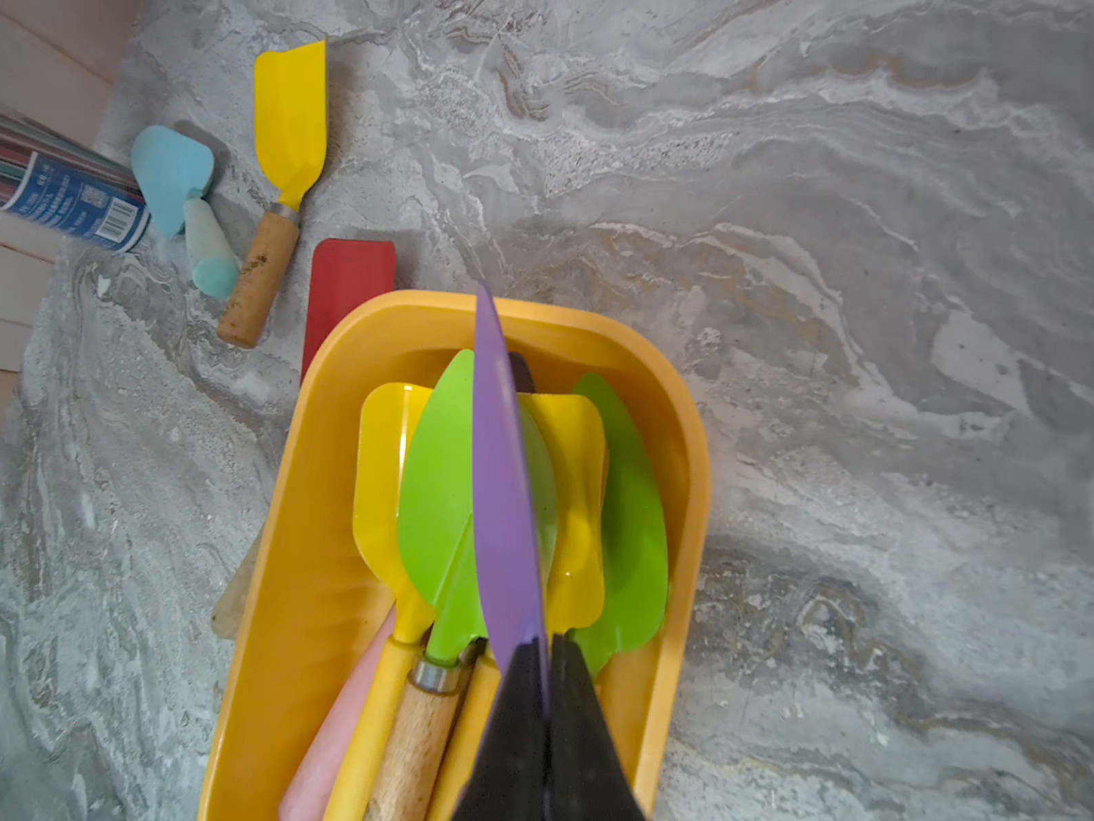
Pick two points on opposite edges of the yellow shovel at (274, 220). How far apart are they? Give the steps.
Actual span ≈ 18.0 cm
Edge pixels: (258, 340), (299, 47)
Span in pixels = √((299 - 258)² + (340 - 47)²) = 296 px
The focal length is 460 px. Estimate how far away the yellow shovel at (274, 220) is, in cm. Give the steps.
Distance = focal length · actual span / span in pixels = 460 · 18.0 / 296 = 28.0 cm
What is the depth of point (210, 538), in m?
0.300
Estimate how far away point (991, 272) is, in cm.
16.1
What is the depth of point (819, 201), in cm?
18.6
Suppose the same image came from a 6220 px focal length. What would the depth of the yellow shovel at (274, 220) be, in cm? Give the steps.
Distance = focal length · actual span / span in pixels = 6220 · 18.0 / 296 = 378.2 cm
